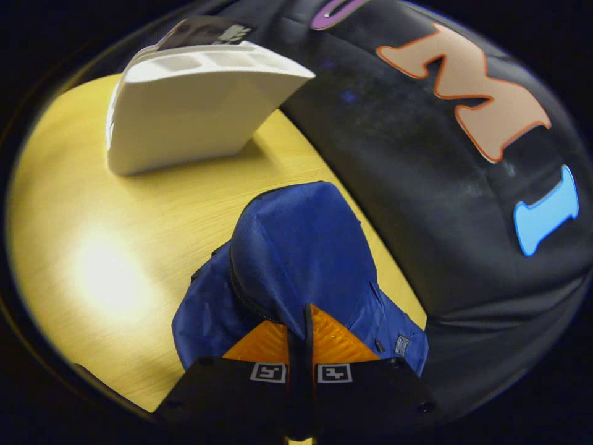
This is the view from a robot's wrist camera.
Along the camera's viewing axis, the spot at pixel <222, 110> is 0.184 m out.
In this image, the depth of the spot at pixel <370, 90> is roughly 0.304 m.
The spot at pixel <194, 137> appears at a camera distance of 0.202 m.
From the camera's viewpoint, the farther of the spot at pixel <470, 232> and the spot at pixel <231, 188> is the spot at pixel <470, 232>.
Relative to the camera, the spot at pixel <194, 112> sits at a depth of 0.159 m.
